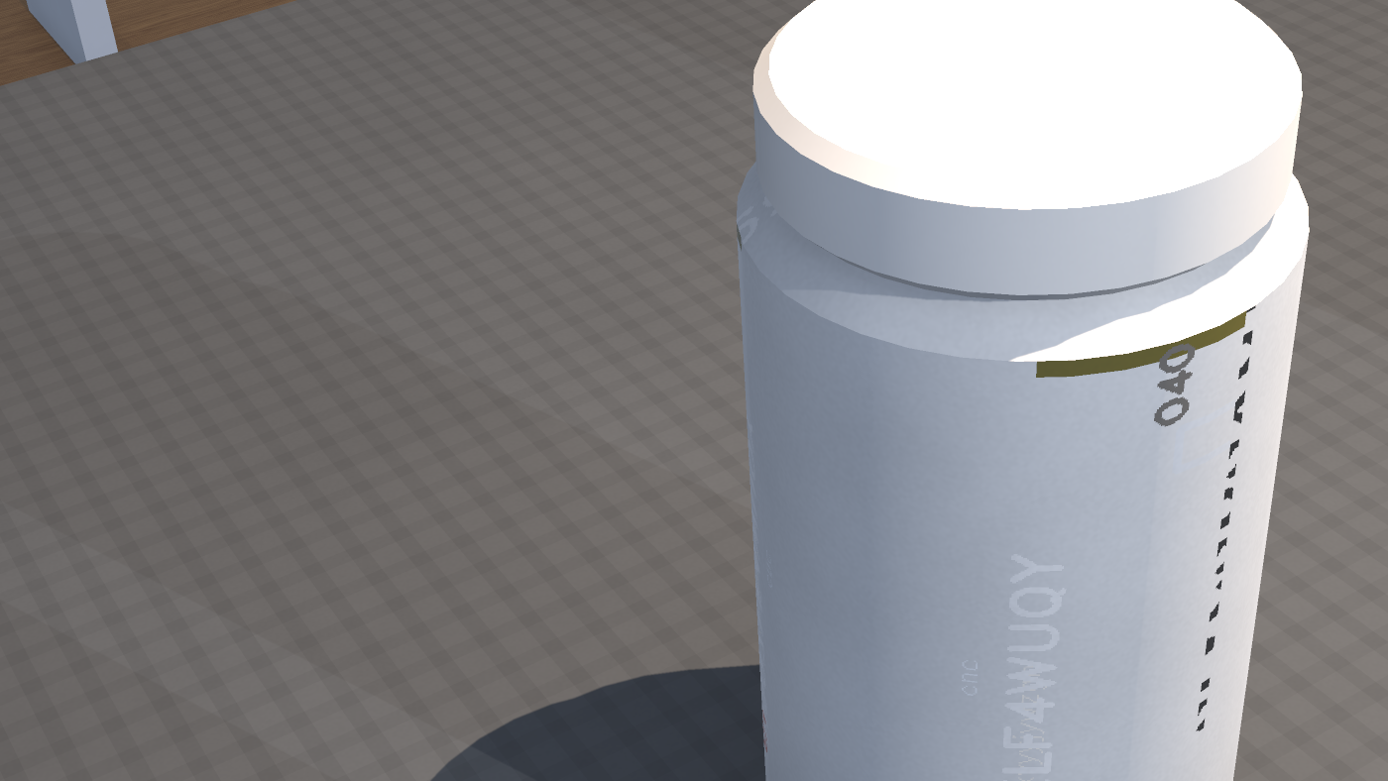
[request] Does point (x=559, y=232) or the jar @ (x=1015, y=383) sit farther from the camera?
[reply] point (x=559, y=232)
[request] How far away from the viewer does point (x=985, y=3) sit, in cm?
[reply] 25.6
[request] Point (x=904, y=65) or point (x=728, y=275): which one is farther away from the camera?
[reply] point (x=728, y=275)
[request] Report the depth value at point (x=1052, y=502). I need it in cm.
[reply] 23.7
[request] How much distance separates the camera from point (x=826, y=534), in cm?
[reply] 25.5
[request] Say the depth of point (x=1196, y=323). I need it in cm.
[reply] 22.9
